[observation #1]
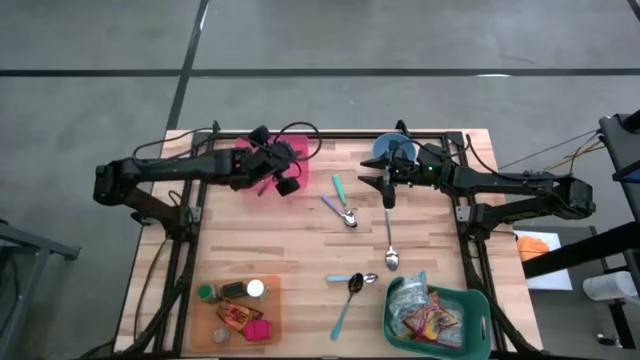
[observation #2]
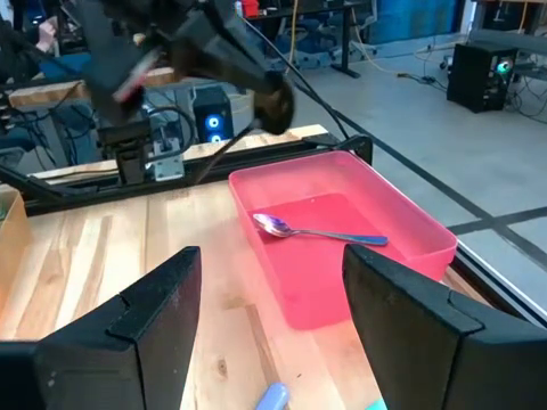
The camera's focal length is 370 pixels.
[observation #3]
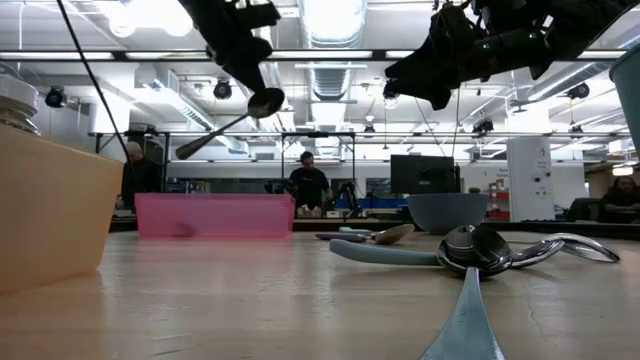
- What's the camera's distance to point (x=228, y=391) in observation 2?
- approximately 32.8 cm
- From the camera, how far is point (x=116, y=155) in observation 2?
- approximately 59.5 cm
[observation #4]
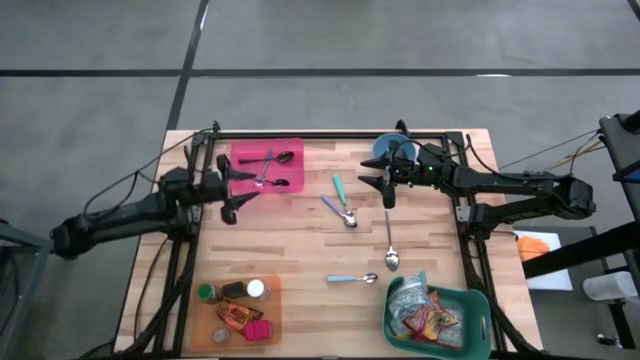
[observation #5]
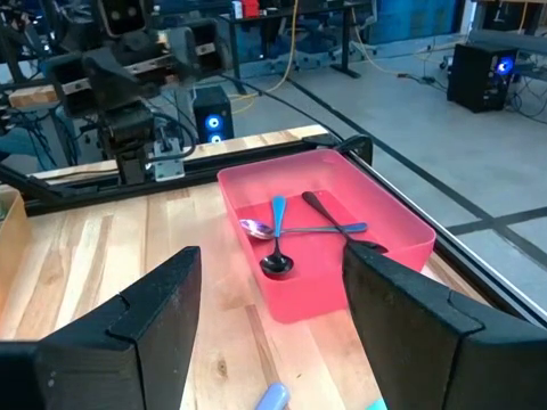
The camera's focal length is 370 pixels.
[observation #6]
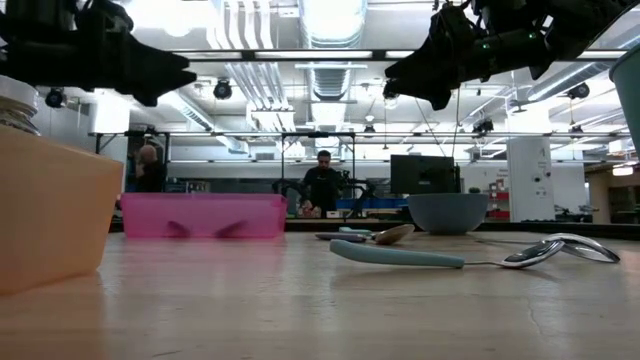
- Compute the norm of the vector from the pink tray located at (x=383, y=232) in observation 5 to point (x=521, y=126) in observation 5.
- approximately 304.9 cm
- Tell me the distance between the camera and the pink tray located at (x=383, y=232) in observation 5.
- approximately 49.3 cm
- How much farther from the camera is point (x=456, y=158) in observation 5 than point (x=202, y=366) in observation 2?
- 217.4 cm
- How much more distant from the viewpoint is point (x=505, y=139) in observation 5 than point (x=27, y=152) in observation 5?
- approximately 99.2 cm
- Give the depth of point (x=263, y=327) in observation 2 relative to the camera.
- approximately 38.7 cm
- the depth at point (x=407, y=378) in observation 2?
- approximately 8.0 cm
